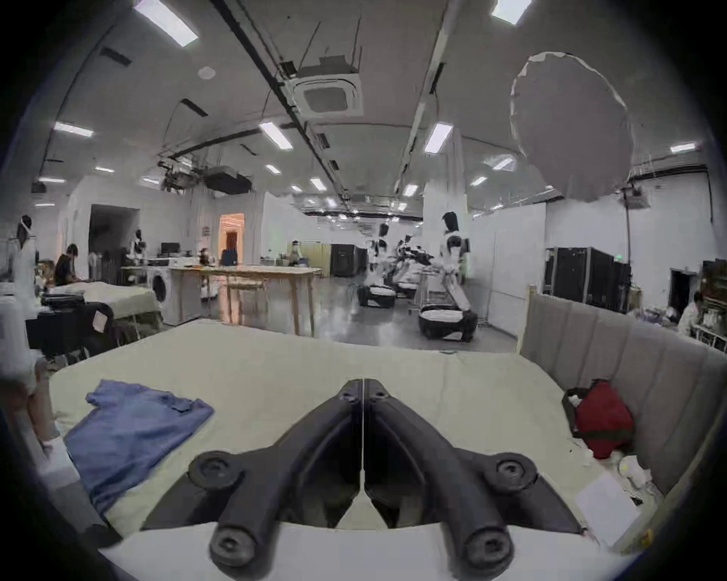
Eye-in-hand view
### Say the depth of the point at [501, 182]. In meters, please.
About 6.896 m

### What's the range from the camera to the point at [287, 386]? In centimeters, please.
About 65.5 cm

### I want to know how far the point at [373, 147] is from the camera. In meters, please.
About 6.349 m

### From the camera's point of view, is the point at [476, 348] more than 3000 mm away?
No

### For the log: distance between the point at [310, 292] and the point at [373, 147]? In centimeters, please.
About 634.9 cm

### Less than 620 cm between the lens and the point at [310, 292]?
Yes

